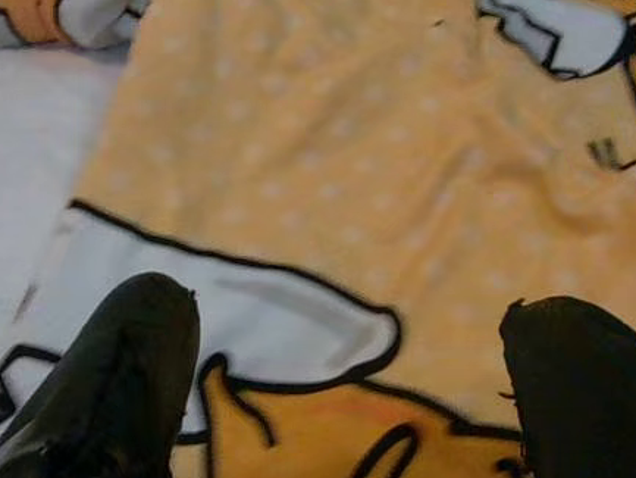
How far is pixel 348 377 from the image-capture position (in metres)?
0.254

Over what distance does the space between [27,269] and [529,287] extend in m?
0.245

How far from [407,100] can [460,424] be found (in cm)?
17.5

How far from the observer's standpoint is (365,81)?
1.102 feet

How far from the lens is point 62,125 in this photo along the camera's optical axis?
0.377 metres

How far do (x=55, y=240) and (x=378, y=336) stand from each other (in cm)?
15.5

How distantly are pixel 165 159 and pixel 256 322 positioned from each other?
3.88 inches

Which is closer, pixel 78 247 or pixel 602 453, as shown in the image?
pixel 602 453

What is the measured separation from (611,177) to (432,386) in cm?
14.2

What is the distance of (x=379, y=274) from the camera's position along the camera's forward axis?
0.926 feet

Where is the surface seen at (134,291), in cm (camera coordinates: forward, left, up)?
(9.1, 2.8, -0.8)

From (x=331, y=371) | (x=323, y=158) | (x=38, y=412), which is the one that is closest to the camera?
(x=38, y=412)

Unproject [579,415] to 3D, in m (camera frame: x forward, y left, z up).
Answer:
(0.079, -0.035, -0.023)

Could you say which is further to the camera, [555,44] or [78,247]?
[555,44]

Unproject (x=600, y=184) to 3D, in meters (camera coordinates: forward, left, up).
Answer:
(0.296, -0.138, 0.026)

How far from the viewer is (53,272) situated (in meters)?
0.267

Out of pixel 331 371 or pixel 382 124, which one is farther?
pixel 382 124

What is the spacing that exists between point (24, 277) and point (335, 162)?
0.169 m

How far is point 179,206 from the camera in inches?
11.49

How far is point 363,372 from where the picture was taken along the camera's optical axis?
25.5cm

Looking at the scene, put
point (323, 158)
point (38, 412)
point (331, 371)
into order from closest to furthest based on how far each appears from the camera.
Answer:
point (38, 412), point (331, 371), point (323, 158)

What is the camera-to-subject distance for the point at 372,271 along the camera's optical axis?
28.3 centimetres

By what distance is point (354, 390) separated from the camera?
0.821 ft
